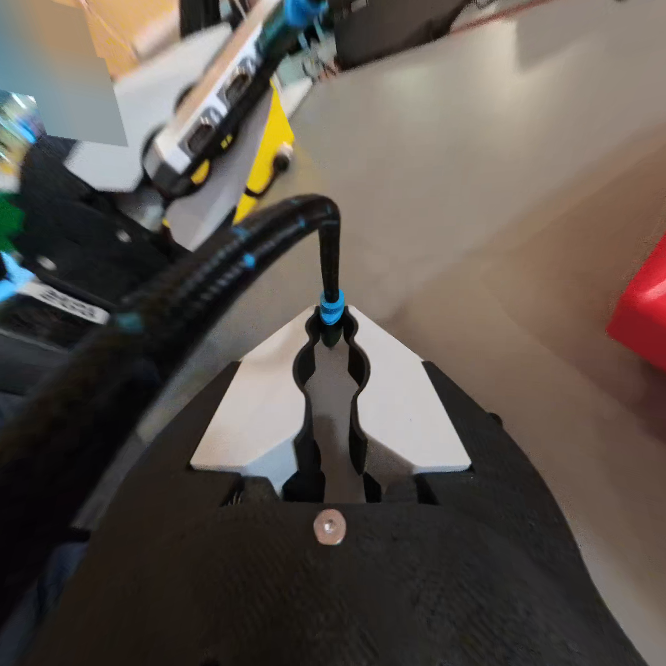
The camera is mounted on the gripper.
Q: Could you estimate how far the spot at (244, 435) is from the camera, in centimeters? A rough figure will do.
A: 7
Q: Could you estimate how far the spot at (395, 534) is from the camera, in centimeters? A rough figure will do.
A: 5
Q: Could you estimate how far the spot at (576, 459) is from the camera, in centimeters? A rough figure will do.
A: 12
Q: Could you estimate how far the spot at (596, 197) is from the camera, in centimeters? A rough figure will do.
A: 17
Q: Could you estimate how far the spot at (383, 221) is from the camera, in centimeters? A rough figure will do.
A: 24
